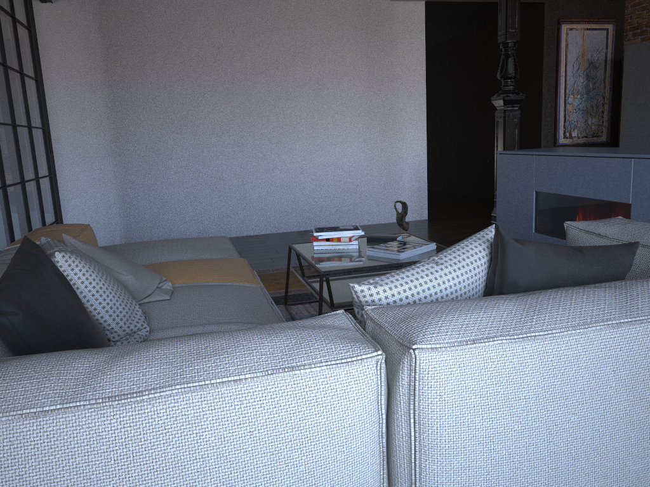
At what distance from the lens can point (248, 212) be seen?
20.0ft

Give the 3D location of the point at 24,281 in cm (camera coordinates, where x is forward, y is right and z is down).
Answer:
(143, -77, 9)

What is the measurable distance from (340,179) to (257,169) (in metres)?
0.93

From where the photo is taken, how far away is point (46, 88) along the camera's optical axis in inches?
212

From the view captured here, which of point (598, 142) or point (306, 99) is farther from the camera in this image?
point (598, 142)

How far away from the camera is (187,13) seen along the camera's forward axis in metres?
5.58

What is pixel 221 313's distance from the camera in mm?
2036

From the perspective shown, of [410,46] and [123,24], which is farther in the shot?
[410,46]

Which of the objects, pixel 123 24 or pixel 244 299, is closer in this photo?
pixel 244 299

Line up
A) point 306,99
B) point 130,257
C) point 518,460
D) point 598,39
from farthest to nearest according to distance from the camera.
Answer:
point 598,39, point 306,99, point 130,257, point 518,460

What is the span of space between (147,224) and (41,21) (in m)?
2.13

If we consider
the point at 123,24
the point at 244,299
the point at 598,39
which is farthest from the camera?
the point at 598,39

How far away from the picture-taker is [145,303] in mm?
2170

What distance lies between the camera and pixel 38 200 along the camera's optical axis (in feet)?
13.6

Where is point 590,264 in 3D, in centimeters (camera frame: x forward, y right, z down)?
(142, 67, 4)

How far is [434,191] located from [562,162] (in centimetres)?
595

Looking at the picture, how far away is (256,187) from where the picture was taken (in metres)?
6.06

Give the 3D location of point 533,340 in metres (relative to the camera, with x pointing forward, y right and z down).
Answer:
(1.07, 0.40, 0.18)

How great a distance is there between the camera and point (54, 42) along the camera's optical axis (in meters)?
5.33

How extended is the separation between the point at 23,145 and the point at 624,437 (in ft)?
13.1

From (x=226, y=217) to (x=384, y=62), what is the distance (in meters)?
2.42

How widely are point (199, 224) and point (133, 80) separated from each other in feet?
5.17

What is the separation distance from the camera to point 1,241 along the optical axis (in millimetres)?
3214
